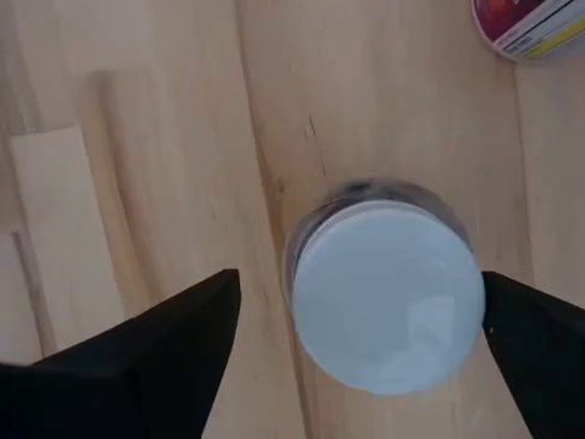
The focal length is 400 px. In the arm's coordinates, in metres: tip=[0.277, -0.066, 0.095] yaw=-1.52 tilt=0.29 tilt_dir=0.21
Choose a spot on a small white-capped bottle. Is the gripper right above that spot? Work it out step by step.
Small white-capped bottle: pixel (383, 296)
Spot straight below the gripper: (366, 292)
Gap right in the image ~ 0.003 m
Gap up in the image ~ 0.002 m
Image right, in the arm's axes = (cos(yaw), sin(yaw)) = (cos(-1.52), sin(-1.52)) = (0.051, -0.999)
Image up, in the arm's axes = (-sin(yaw), cos(yaw)) = (0.999, 0.051)
Move = gap right * image right + gap up * image up = 0.003 * (0.051, -0.999) + 0.002 * (0.999, 0.051) = (0.002, -0.003) m
Goal = tip + move = (0.277, -0.066) + (0.002, -0.003) = (0.279, -0.069) m
Length of the move = sqrt(0.002**2 + (-0.003)**2) = 0.004 m
Lined up (within 0.02 m)? 0.004 < 0.02, so yes
